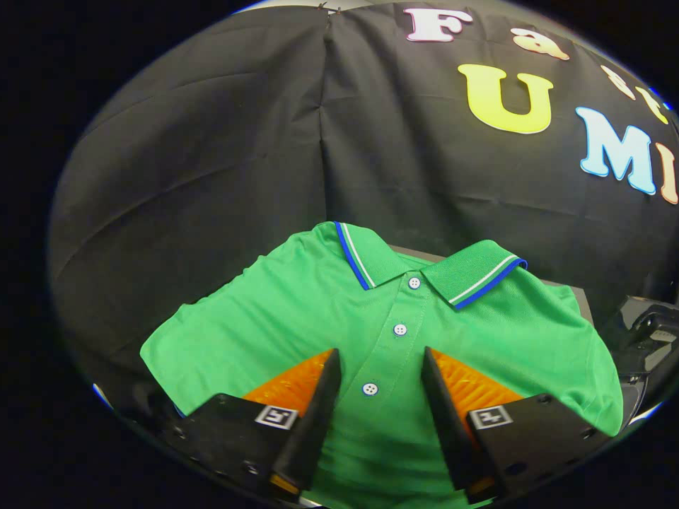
Input: Quick check: how far is the surface at column 239, row 188 from the surface at column 328, row 115, in millimetres? Return JSON.
Output: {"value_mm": 390}
Input: Which is closer to the camera if you compare the surface at column 533, row 147 and the surface at column 328, row 115? Return JSON.
Output: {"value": "surface at column 533, row 147"}
Input: Say the depth of the surface at column 583, row 232. Give it in millimetres. Return JSON.
Output: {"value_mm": 433}
